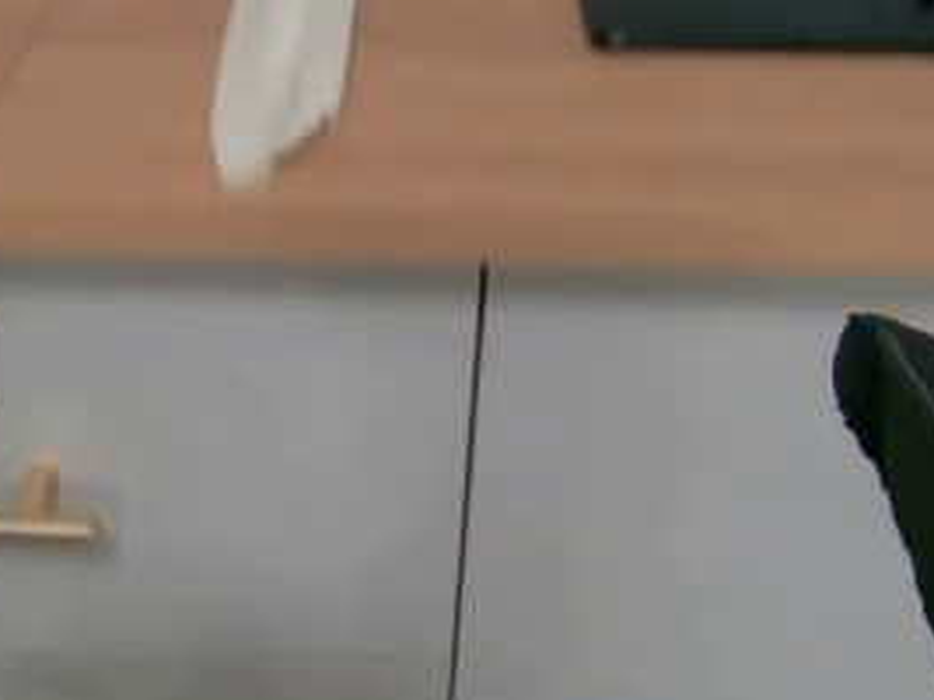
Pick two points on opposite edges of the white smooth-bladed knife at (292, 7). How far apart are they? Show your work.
True size ≈ 4.1 cm
Edges: (235, 0), (350, 16)
Apparent size = sqrt((350 - 235)^2 + (16 - 0)^2) = 116 px
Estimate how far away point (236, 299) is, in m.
0.354
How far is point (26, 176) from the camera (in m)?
0.336
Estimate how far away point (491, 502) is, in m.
0.430
